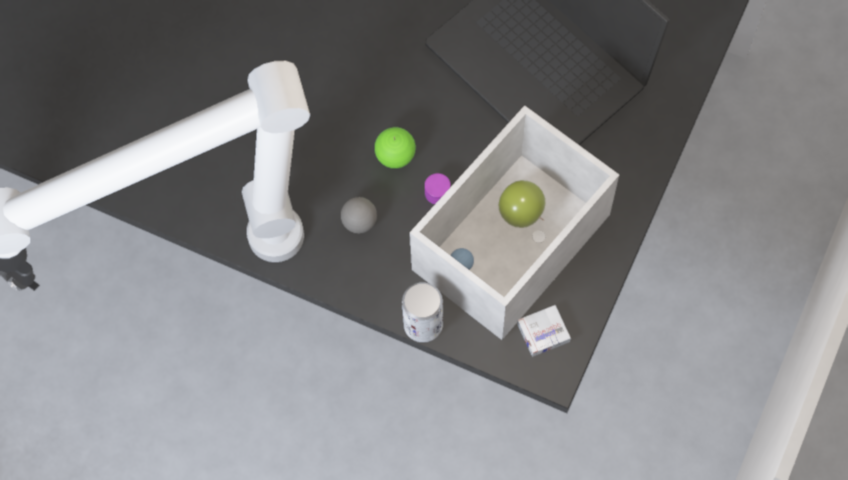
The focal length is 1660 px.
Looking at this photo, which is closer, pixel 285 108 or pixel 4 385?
pixel 285 108

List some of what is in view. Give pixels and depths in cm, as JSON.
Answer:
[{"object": "ball", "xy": [358, 215], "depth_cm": 285.1}, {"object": "box", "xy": [543, 330], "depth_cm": 281.0}]

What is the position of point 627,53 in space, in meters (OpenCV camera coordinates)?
(0.363, -0.332, 2.963)

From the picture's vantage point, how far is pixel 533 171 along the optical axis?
2940 millimetres

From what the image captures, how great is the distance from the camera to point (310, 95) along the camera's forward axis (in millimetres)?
3006

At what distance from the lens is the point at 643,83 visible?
2.985 m

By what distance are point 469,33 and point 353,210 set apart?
42.6 centimetres

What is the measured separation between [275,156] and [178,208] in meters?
0.436

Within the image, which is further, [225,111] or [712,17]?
[712,17]

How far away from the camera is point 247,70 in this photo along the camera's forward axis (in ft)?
9.929

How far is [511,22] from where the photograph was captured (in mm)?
3041

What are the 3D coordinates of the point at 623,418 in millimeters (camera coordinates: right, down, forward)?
(428, 383, 3561)

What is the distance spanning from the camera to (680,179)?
3.768 metres

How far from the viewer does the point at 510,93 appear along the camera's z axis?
2.988 meters

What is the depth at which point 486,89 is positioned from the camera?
2.992 m

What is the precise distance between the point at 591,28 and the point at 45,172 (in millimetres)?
1012

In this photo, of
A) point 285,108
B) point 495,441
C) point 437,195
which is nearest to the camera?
point 285,108

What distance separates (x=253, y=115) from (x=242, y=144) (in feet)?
1.815
